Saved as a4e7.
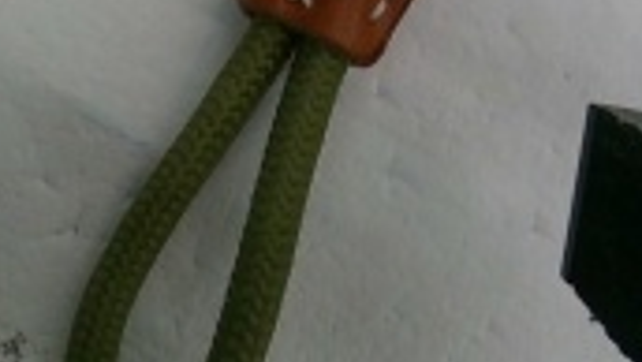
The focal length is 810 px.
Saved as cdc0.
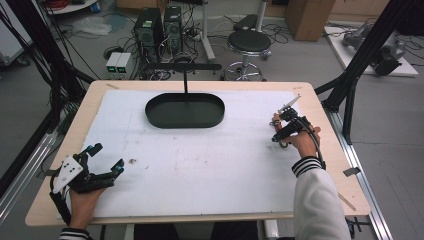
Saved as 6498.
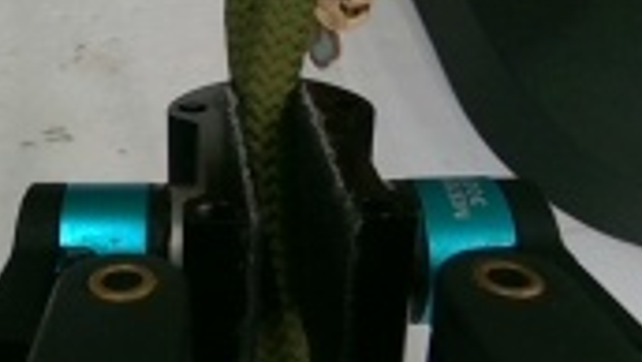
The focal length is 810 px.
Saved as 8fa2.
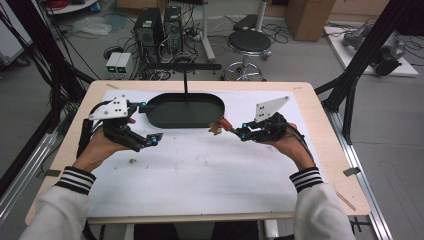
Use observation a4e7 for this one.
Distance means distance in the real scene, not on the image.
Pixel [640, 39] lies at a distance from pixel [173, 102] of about 7.3 cm.
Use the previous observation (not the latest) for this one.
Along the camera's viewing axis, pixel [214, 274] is 7.5 cm out.
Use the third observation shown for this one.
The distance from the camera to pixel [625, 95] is 31.9 cm.
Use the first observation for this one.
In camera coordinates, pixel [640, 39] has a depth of 13.5 cm.
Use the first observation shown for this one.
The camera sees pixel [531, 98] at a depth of 13.1 cm.
